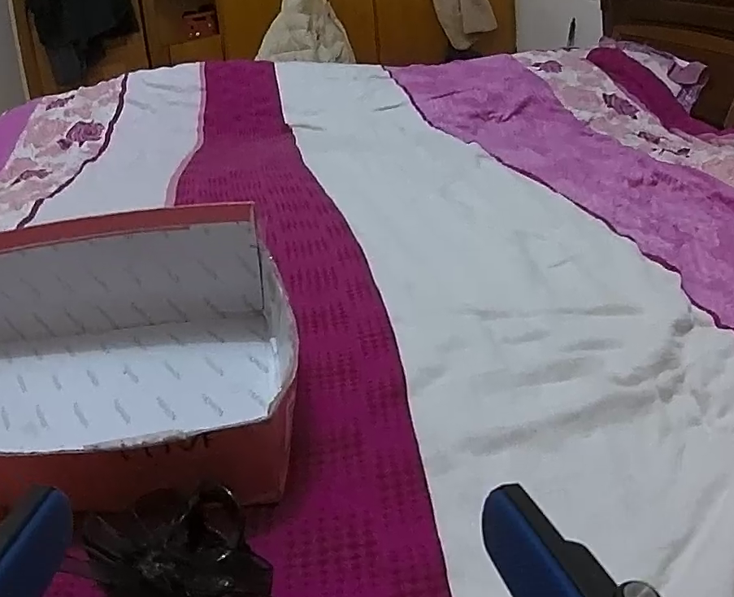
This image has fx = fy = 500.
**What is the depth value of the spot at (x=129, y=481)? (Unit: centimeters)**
18 centimeters.

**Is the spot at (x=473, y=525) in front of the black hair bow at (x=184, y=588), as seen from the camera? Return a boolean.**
False

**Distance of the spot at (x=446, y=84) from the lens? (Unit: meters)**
1.11 meters.

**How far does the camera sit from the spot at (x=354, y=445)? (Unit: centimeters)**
23 centimeters.

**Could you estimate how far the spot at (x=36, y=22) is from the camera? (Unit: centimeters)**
224 centimeters.

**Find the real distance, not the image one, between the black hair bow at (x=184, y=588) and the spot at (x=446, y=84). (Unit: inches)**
47 inches.

